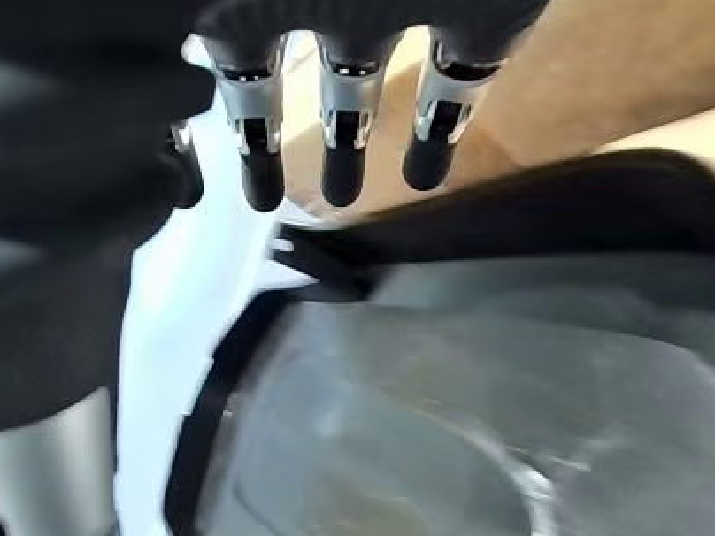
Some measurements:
Does point [604, 512] fall at a range of less than 4 inches from the camera? (yes/no)
no
Give the depth of point [29, 466] relative to the camera.
I'd say 2.4 inches.
depth from camera for point [39, 345]
2.1 inches, roughly.
